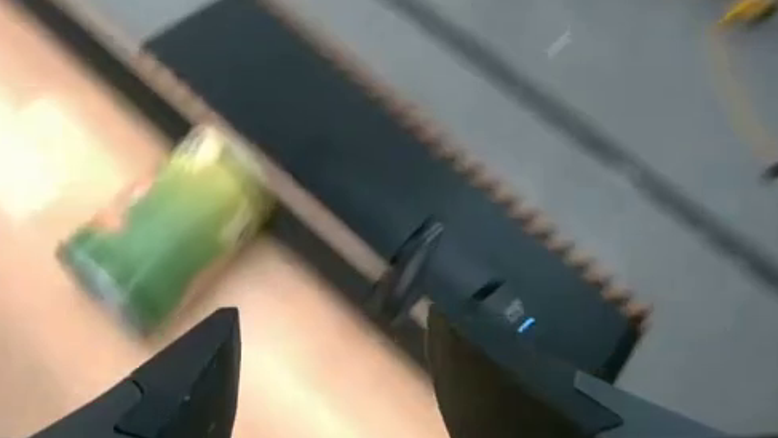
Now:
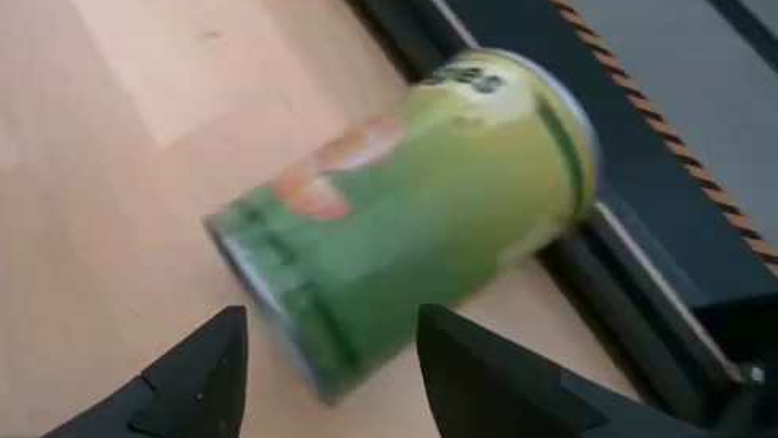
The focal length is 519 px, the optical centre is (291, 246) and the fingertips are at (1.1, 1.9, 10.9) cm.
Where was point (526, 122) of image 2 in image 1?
[214, 162]
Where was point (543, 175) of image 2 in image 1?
[226, 188]
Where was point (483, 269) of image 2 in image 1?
[214, 246]
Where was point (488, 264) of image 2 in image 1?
[215, 242]
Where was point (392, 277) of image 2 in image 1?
[169, 258]
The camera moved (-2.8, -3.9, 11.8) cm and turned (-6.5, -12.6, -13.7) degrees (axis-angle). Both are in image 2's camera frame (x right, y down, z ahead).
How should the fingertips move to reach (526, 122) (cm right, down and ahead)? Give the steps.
Match in image 1: (214, 162)
Lens distortion: small
Without the rotation = (214, 162) rotated by (6.5, 12.6, 13.7) degrees = (357, 98)
Shift in x = 357 - 526 = -169 px
Pixels from centre = 357 - 291 = 66 px
Depth = (focal length * move right - pixels from centre * move ahead) / shift = (519 * (-2.8) - 66 * 11.8) / (-169) = (-1453.2 - 778.8) / (-169) = -2232 / (-169) = 13.2 cm
Right of the camera = (x - centre x) * depth / focal length = (526 - 291) * 13.2 / 519 = 6.0 cm
Down from the camera = (y - centre y) * depth / focal length = (122 - 246) * 13.2 / 519 = -3.2 cm
Offset = (right, down, depth) - fingertips = (6.0, -3.2, 13.2) - (1.1, 1.9, 10.9) = (4.9, -5.1, 2.3) cm
Between the fingers? no
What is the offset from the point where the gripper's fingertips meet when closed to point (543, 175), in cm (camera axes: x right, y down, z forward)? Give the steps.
Match in image 1: (226, 188)
Lens distortion: small
Without the rotation = (226, 188) rotated by (6.5, 12.6, 13.7) degrees = (363, 127)
Shift in x = 363 - 543 = -180 px
Pixels from centre = 363 - 291 = 72 px
Depth = (focal length * move right - pixels from centre * move ahead) / shift = (519 * (-2.8) - 72 * 11.8) / (-180) = (-1453.2 - 849.6) / (-180) = -2302.8 / (-180) = 12.8 cm
Right of the camera = (x - centre x) * depth / focal length = (543 - 291) * 12.8 / 519 = 6.2 cm
Down from the camera = (y - centre y) * depth / focal length = (175 - 246) * 12.8 / 519 = -1.8 cm
Offset = (right, down, depth) - fingertips = (6.2, -1.8, 12.8) - (1.1, 1.9, 10.9) = (5.1, -3.7, 1.9) cm
Between the fingers? no
